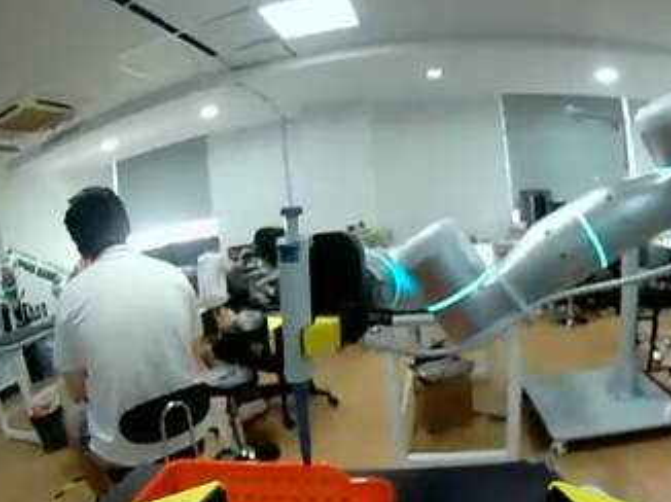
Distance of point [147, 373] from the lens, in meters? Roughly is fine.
1.14 m
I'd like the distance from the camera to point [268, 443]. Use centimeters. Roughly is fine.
219 cm
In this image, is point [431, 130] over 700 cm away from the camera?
No
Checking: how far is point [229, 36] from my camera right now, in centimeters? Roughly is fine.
299 cm
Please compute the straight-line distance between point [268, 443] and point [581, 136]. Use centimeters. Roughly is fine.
492 cm
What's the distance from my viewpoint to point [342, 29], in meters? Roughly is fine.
3.19 m
